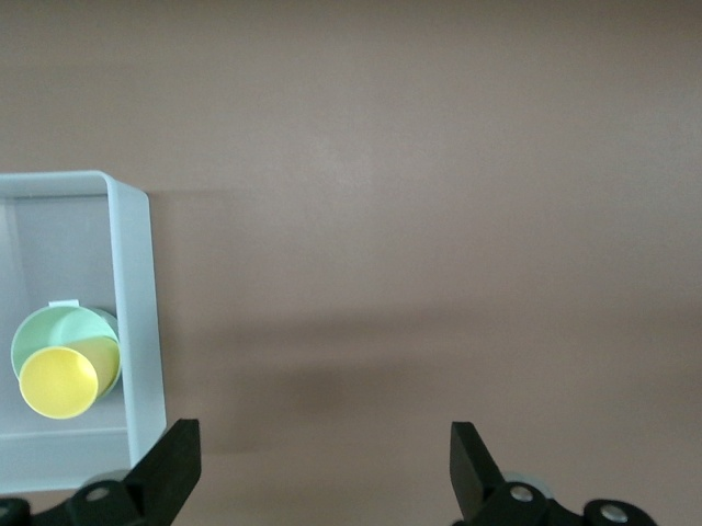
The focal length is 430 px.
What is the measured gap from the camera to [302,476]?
546mm

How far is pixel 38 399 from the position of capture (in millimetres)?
430

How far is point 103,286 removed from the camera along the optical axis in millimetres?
519

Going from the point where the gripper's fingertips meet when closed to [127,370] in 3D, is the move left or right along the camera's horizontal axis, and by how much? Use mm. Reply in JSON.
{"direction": "left", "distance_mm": 223}

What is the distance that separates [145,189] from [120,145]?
59mm

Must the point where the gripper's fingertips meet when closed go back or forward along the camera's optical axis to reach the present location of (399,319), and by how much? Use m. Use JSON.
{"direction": "forward", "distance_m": 0.371}

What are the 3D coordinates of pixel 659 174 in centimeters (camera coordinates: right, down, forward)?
(38.7, -11.8, 53.4)

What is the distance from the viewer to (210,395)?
533 mm

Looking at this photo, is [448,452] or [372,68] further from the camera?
[448,452]

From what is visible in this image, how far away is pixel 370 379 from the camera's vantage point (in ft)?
1.771

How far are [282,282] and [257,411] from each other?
16.8 centimetres

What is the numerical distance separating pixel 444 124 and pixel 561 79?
0.155 meters

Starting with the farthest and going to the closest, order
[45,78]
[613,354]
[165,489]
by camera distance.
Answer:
[613,354]
[45,78]
[165,489]

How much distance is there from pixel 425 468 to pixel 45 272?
537mm

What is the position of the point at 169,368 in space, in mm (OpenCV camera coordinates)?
(-231, 126, 529)

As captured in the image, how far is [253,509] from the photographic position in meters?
0.547

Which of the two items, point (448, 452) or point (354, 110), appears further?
point (448, 452)

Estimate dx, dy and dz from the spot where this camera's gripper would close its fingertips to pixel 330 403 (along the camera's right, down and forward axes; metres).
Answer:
(-0.020, 0.111, 0.376)

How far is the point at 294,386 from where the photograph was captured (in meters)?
0.537

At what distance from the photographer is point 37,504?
20.20 inches

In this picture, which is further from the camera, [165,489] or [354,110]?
[354,110]

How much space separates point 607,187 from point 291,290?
0.418m

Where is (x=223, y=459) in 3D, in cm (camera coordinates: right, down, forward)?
(-16.8, 24.6, 54.0)

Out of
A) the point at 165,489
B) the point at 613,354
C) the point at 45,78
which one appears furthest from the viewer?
the point at 613,354

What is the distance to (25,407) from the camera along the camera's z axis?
1.732 feet

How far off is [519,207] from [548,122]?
0.111 m

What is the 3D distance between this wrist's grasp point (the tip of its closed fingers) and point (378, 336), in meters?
0.375
